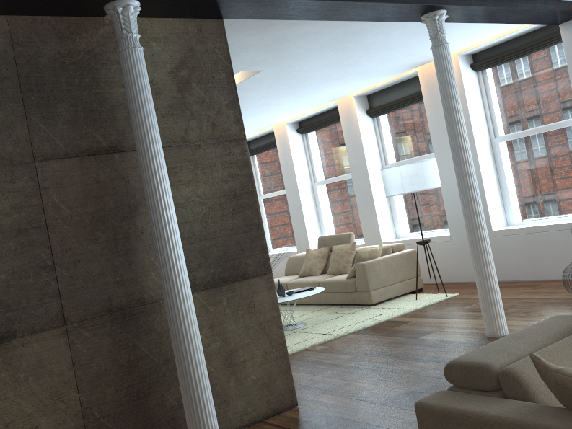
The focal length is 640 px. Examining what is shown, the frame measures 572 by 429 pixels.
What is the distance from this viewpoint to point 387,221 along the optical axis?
1015 centimetres

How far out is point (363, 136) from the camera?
33.0ft

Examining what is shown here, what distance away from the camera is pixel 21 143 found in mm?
3768

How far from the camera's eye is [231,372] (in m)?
4.42

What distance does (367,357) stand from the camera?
575 cm

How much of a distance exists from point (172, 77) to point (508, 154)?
214 inches

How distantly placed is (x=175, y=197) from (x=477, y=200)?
277 cm

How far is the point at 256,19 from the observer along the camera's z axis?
482cm

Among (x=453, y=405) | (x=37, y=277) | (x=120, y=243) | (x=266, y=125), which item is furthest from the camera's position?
(x=266, y=125)

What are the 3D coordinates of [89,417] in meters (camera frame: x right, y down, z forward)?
(-1.19, 1.22, 3.83)

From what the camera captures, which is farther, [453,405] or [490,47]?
[490,47]

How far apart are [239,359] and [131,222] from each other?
1.22m

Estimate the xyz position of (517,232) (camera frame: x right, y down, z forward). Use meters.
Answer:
(2.88, 0.22, 8.08)

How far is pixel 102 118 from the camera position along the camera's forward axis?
4.08 m

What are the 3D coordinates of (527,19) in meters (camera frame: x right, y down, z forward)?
(2.49, -2.01, 6.68)

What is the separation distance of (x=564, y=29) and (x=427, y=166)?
2104mm

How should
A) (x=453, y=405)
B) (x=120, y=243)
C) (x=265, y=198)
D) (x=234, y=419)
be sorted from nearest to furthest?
(x=453, y=405) < (x=120, y=243) < (x=234, y=419) < (x=265, y=198)

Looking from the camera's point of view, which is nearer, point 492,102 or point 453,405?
point 453,405

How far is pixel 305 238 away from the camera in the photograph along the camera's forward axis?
11.6 metres

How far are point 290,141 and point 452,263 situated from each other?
12.9 feet

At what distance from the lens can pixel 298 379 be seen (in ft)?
17.9

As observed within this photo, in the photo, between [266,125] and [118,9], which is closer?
[118,9]

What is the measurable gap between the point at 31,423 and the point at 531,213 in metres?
6.63
